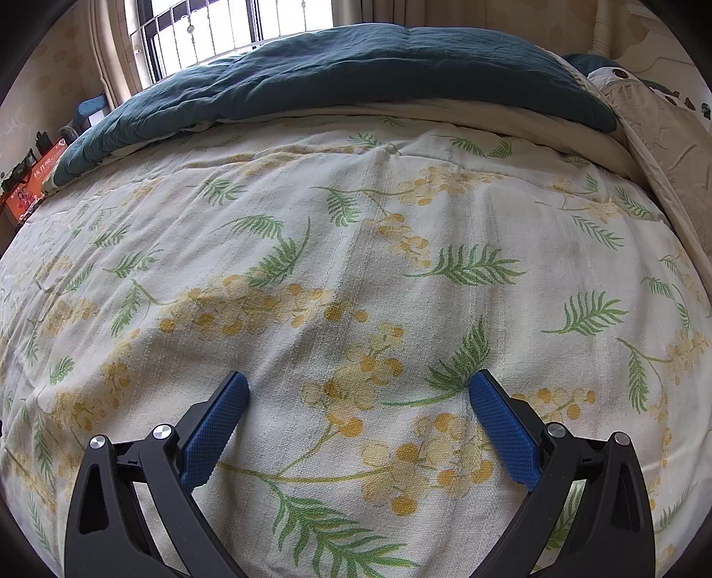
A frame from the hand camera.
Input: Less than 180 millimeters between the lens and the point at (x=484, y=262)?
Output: yes
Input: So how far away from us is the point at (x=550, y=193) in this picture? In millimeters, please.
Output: 172 millimeters
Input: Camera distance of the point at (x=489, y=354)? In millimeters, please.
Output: 102 millimeters
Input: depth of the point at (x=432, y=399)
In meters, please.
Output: 0.093 meters
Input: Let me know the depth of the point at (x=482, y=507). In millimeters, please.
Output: 67 millimeters
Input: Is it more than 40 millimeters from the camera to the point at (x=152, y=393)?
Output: yes
